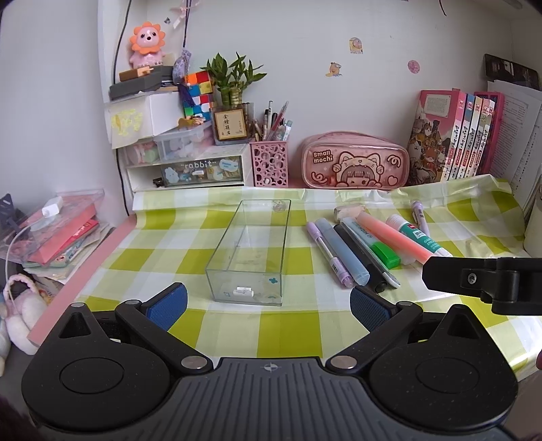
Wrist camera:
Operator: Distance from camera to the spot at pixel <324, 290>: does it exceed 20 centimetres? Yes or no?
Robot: Yes.
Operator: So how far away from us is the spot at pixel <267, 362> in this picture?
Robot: 6.0 centimetres.
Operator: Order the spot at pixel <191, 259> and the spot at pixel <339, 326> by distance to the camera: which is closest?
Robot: The spot at pixel <339, 326>.
